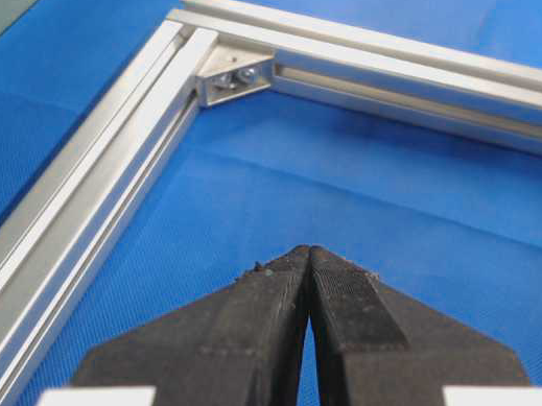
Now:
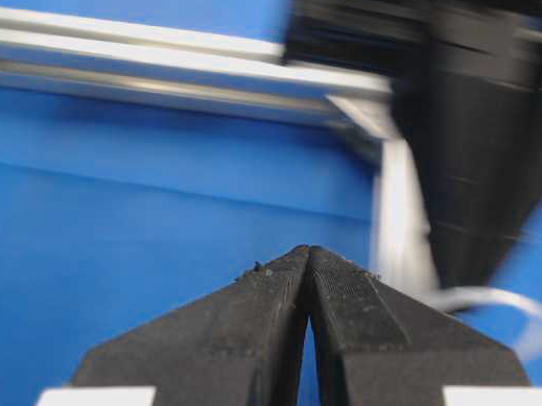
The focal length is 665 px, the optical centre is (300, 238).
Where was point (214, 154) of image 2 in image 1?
[498, 191]
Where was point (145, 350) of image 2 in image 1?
on the gripper
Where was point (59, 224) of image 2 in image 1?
[341, 248]
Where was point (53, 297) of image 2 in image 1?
hidden
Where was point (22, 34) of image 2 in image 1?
[308, 42]
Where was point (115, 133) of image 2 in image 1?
[392, 154]
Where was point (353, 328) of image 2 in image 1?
on the gripper
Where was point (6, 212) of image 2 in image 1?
[288, 227]
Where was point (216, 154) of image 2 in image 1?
[500, 191]
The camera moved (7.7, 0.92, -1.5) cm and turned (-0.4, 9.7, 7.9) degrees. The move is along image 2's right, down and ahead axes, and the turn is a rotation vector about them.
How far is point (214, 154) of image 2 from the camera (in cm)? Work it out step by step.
Same point in image 1: (498, 191)
Lens distortion: small
With the camera's turn undone = (498, 191) rotated by (0.4, -9.7, -7.9) degrees = (372, 170)
Disparity in x = 372 - 214 = 158 px
Pixels from centre = 372 - 300 = 72 px
Depth = (focal length * move right - pixels from centre * move ahead) / disparity = (665 * 7.7 - 72 * (-1.5)) / 158 = (5120.5 - (-108)) / 158 = 5228.5 / 158 = 33.1 cm
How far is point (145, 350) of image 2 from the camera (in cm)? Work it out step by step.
Same point in image 1: it moves with the camera, so can't triangulate
Depth ~ 7.7 cm
